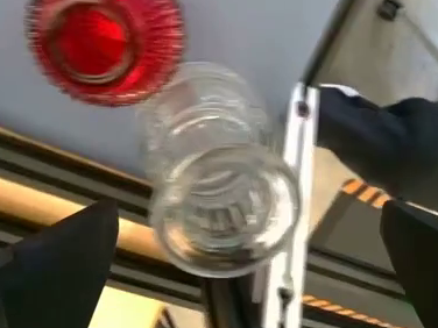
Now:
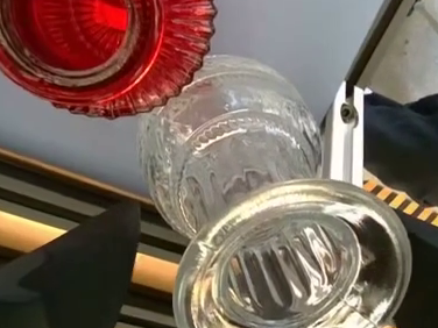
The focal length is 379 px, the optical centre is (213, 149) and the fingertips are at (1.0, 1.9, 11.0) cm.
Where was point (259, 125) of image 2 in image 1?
[219, 114]
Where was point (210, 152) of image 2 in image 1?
[182, 133]
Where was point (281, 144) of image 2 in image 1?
[233, 128]
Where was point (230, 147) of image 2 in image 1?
[197, 129]
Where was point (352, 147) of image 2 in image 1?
[304, 135]
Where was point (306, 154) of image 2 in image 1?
[253, 135]
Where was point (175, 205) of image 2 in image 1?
[158, 172]
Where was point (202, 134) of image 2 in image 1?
[177, 120]
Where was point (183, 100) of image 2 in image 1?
[165, 95]
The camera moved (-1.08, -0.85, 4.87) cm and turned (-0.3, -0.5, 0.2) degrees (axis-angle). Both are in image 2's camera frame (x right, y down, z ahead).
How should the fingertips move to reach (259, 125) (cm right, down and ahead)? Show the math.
Same point in image 1: (219, 114)
Lens distortion: small
Without the rotation = (219, 114) rotated by (0.3, 0.5, -0.2) degrees = (222, 112)
Disparity in x = 222 − 259 = -37 px
Pixels from centre = 222 − 213 = 9 px
Depth = (focal length × move right − pixels from centre × move ahead) ÷ disparity = (379 × (-1.08) − 9 × 4.87) ÷ (-37) = (-409.32 − 43.83) ÷ (-37) = -453.15 ÷ (-37) = 12.2 cm
Right of the camera = (x − centre x) × depth ÷ focal length = (259 − 213) × 12.2 ÷ 379 = 1.5 cm
Down from the camera = (y − centre y) × depth ÷ focal length = (125 − 149) × 12.2 ÷ 379 = -0.8 cm
Offset = (right, down, depth) − fingertips = (1.5, -0.8, 12.2) − (1.0, 1.9, 11.0) = (0.5, -2.7, 1.2) cm
Between the fingers? no
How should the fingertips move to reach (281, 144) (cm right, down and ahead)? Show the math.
Same point in image 1: (233, 128)
Lens distortion: small
Without the rotation = (233, 128) rotated by (0.3, 0.5, -0.2) degrees = (236, 126)
Disparity in x = 236 − 281 = -45 px
Pixels from centre = 236 − 213 = 23 px
Depth = (focal length × move right − pixels from centre × move ahead) ÷ disparity = (379 × (-1.08) − 23 × 4.87) ÷ (-45) = (-409.32 − 112.01) ÷ (-45) = -521.33 ÷ (-45) = 11.6 cm
Right of the camera = (x − centre x) × depth ÷ focal length = (281 − 213) × 11.6 ÷ 379 = 2.1 cm
Down from the camera = (y − centre y) × depth ÷ focal length = (144 − 149) × 11.6 ÷ 379 = -0.2 cm
Offset = (right, down, depth) − fingertips = (2.1, -0.2, 11.6) − (1.0, 1.9, 11.0) = (1.1, -2.1, 0.6) cm
Between the fingers? maybe
